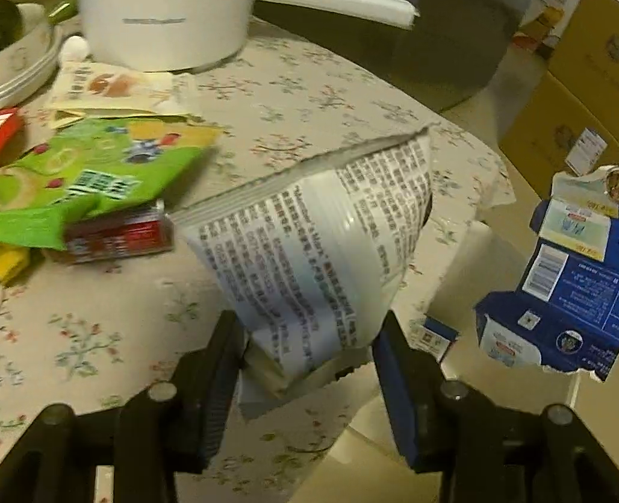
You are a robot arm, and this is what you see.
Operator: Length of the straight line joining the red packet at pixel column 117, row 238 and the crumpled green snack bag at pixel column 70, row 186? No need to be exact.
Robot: 2 in
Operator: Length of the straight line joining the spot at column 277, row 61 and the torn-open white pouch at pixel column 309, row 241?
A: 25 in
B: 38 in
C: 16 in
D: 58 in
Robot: C: 16 in
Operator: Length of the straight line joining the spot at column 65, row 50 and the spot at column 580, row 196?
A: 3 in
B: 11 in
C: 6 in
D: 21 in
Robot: D: 21 in
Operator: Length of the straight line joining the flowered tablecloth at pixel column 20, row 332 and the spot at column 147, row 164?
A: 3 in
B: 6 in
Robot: B: 6 in
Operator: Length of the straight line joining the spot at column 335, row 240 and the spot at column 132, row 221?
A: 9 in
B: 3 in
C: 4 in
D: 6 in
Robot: D: 6 in
